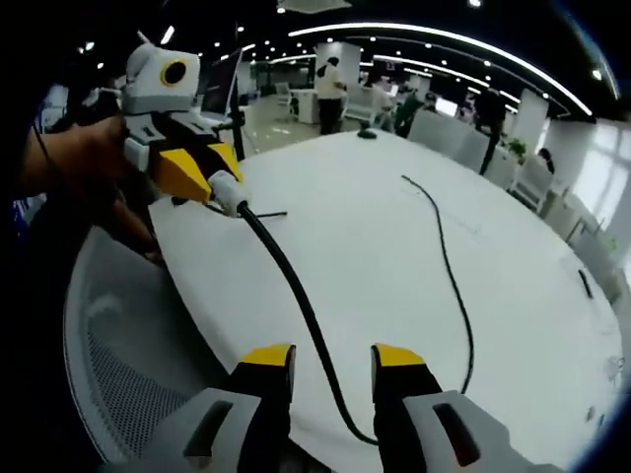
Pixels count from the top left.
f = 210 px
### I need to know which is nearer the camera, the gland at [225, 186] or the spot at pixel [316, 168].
The gland at [225, 186]

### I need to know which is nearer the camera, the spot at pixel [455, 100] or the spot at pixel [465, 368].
The spot at pixel [465, 368]

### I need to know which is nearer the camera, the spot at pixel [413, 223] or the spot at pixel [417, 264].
The spot at pixel [417, 264]

